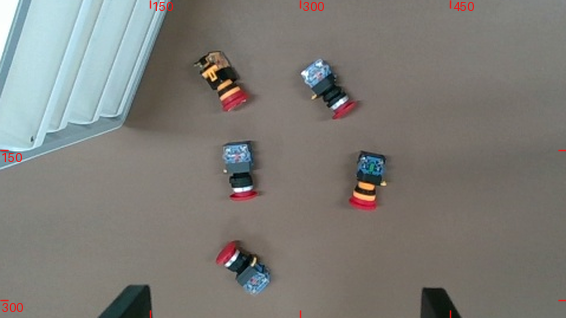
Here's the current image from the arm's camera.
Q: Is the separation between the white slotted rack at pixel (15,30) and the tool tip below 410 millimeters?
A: yes
